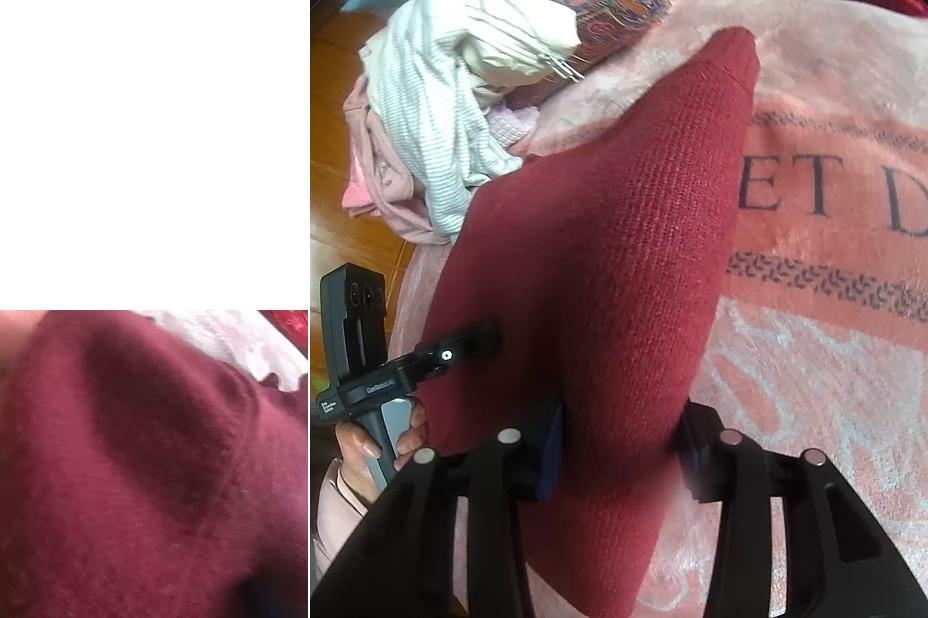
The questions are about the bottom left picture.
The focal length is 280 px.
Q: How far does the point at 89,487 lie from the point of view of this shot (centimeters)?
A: It's about 9.9 centimeters away.
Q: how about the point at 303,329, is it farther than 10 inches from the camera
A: yes
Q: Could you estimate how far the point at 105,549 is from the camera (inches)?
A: The depth is 3.5 inches.
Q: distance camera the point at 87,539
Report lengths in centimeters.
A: Around 8.8 centimeters.
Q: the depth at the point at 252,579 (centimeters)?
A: 10.6 centimeters or so.
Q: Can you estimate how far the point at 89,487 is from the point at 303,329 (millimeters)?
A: About 611 millimeters apart.
